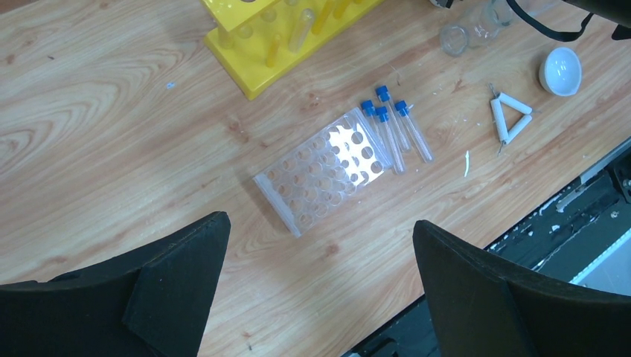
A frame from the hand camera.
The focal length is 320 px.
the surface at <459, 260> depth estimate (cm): 10
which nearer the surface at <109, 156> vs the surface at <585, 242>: surface at <109, 156>
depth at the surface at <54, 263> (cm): 30
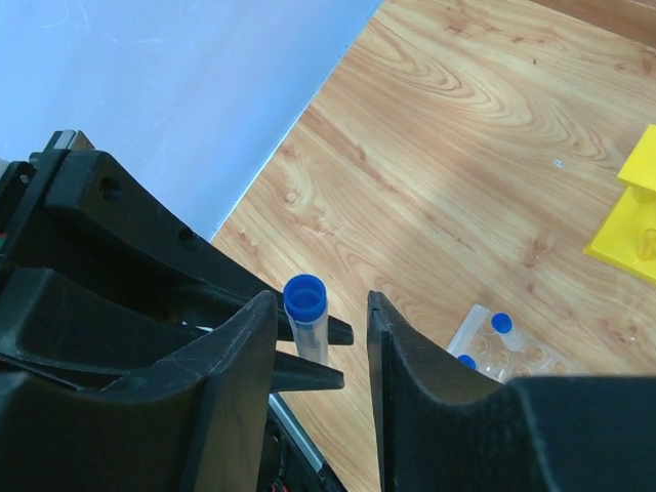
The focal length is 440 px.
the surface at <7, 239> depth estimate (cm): 12
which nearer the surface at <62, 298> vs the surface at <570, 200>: surface at <62, 298>
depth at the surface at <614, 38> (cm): 37
